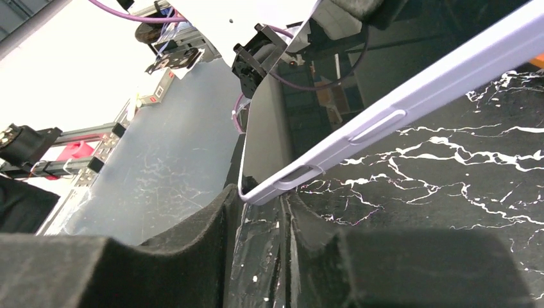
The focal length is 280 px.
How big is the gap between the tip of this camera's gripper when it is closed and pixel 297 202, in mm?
41

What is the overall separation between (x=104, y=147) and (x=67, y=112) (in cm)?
103.9

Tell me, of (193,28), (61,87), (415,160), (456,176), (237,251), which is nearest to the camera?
(456,176)

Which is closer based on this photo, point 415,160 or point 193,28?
point 415,160

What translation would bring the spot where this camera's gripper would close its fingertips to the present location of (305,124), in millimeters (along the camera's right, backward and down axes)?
(20, 48, -29)

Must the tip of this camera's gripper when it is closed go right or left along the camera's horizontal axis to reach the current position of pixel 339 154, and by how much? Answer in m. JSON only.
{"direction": "right", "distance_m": 0.029}

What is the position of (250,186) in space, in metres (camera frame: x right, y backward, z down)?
(-0.011, -0.136, 0.014)

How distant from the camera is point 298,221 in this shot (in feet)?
0.30

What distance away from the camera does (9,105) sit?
1.60 m

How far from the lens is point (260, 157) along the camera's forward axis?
0.13 m

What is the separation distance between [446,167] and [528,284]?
0.13 m

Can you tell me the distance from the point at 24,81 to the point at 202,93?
166.2 cm

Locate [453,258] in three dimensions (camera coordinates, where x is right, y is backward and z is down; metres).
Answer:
(0.021, -0.032, 0.012)

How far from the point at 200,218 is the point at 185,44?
33.76 inches

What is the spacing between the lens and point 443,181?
1.057 feet

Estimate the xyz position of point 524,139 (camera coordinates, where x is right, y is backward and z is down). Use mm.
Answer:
(287, -314, -20)

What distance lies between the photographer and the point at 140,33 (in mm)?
1547

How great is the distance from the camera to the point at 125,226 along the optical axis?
50.0 centimetres

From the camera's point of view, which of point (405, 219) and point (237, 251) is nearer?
point (405, 219)

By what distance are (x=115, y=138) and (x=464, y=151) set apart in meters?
0.74

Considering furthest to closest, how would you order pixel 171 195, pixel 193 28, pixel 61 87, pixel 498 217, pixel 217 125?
1. pixel 61 87
2. pixel 193 28
3. pixel 217 125
4. pixel 171 195
5. pixel 498 217

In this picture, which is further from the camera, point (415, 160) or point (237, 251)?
point (237, 251)

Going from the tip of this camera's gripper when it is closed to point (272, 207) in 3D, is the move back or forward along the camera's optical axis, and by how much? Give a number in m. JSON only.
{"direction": "forward", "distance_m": 0.248}

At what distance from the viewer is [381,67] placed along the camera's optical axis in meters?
0.07

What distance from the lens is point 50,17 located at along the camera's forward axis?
1880 mm

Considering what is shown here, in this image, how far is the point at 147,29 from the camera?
1.54 metres

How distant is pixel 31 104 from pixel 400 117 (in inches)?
83.74
